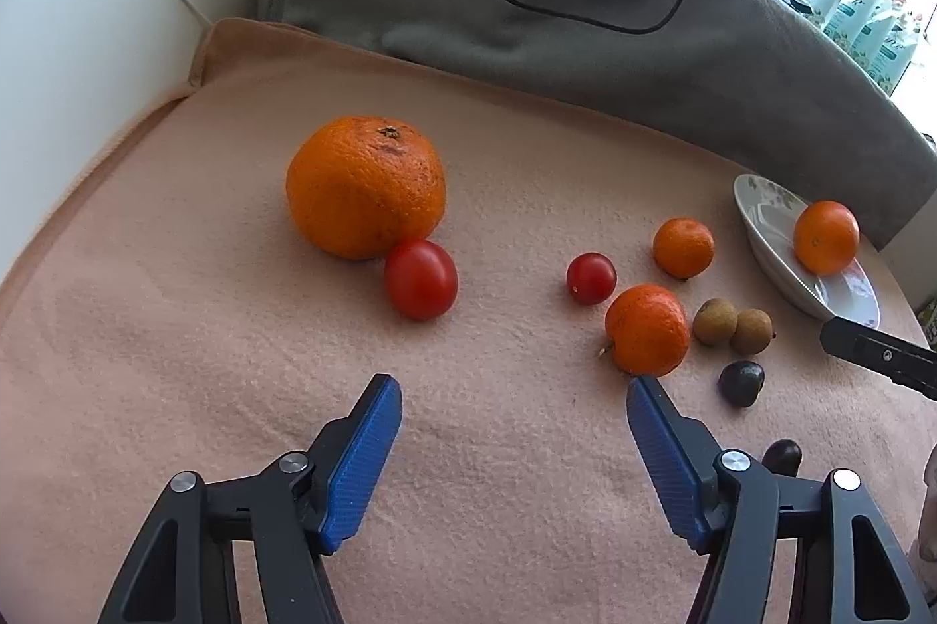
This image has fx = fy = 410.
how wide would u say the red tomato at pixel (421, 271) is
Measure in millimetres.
roughly 29 millimetres
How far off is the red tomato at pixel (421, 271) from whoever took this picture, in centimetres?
roughly 15.7 centimetres
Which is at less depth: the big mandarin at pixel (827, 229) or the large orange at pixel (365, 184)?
the large orange
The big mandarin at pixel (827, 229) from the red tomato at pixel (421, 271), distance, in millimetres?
roughly 314 millimetres
